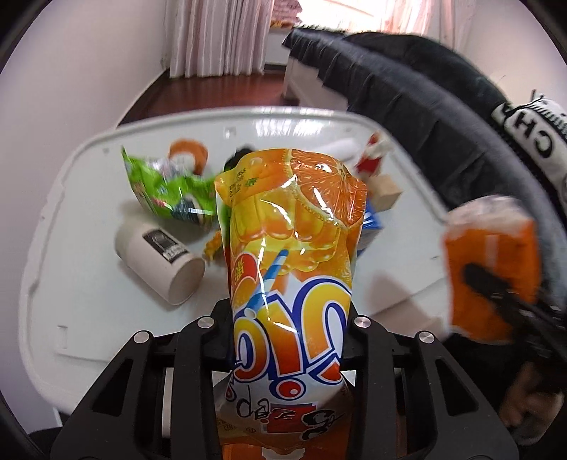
> Estimate the camera's range to the white paper cup. Reply in plain English.
The picture puts the white paper cup at a depth of 0.138 meters.
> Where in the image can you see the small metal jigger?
There isn't a small metal jigger in this view.
> how far is the green snack bag seen at (x=163, y=188) from the spot at (x=422, y=139) in real life
Reply in plain English.
In the real scene, the spot at (x=422, y=139) and the green snack bag seen at (x=163, y=188) are separated by 0.429 meters, point to point.
> Point to an orange juice pouch, then give the depth in m.
(x=291, y=226), 0.082 meters
